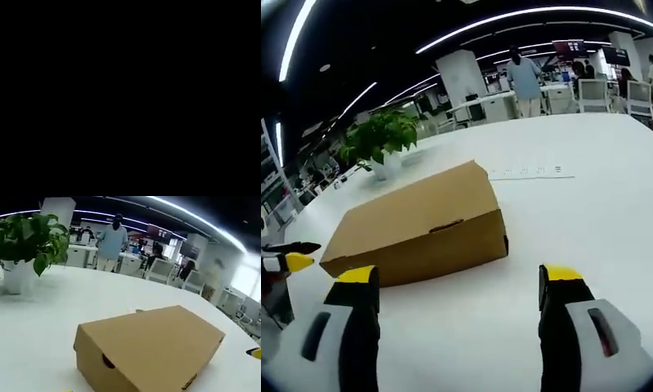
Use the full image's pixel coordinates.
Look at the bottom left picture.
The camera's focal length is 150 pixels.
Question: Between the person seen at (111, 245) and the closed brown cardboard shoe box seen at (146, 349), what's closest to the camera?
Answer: the closed brown cardboard shoe box

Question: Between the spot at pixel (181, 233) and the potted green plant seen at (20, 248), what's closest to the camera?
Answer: the potted green plant seen at (20, 248)

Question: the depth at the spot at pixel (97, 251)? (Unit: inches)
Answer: 112.7 inches

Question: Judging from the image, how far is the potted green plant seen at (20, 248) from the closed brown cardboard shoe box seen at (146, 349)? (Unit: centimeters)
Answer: 44.4 centimeters

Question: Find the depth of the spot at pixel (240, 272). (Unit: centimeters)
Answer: 386.5 centimeters

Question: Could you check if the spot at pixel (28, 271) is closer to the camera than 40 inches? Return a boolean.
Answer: true

